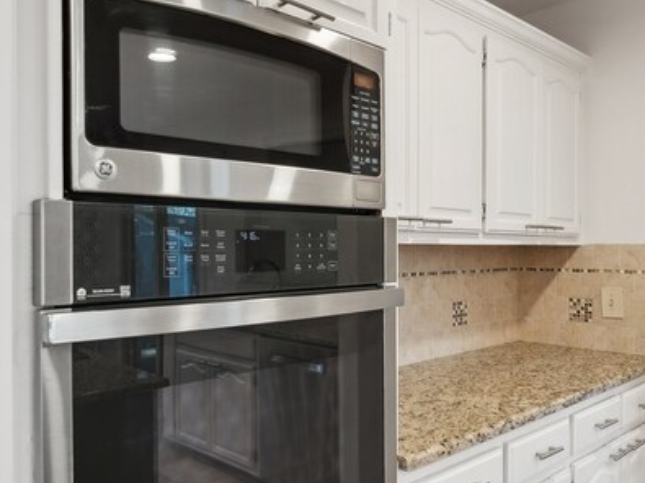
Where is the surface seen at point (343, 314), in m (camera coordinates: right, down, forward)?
(0.04, 0.14, 1.07)

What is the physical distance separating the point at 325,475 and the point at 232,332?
0.35 metres

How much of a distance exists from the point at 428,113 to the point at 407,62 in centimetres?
16

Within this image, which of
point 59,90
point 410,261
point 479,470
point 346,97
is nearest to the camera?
point 59,90

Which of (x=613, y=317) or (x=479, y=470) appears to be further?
(x=613, y=317)

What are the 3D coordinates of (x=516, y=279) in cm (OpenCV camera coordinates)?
(94, 19, 276)

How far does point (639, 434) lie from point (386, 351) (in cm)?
154

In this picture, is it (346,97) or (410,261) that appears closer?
(346,97)

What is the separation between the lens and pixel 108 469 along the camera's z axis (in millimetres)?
776

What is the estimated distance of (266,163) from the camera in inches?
37.7

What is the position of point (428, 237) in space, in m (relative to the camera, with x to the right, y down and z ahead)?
(0.33, -0.01, 1.76)

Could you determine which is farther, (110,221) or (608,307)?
(608,307)

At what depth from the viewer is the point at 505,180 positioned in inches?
80.4

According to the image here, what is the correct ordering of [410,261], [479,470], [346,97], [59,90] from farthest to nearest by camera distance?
1. [410,261]
2. [479,470]
3. [346,97]
4. [59,90]

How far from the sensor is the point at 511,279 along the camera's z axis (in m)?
2.74

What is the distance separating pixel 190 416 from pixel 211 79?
52cm

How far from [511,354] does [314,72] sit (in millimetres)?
1746

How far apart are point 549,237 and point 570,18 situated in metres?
1.06

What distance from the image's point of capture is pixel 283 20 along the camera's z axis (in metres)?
1.00

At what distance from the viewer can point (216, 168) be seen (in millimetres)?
888

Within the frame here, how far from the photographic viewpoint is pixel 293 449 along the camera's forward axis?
99 centimetres

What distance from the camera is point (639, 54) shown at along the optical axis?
7.85 ft

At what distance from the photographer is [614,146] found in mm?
2458
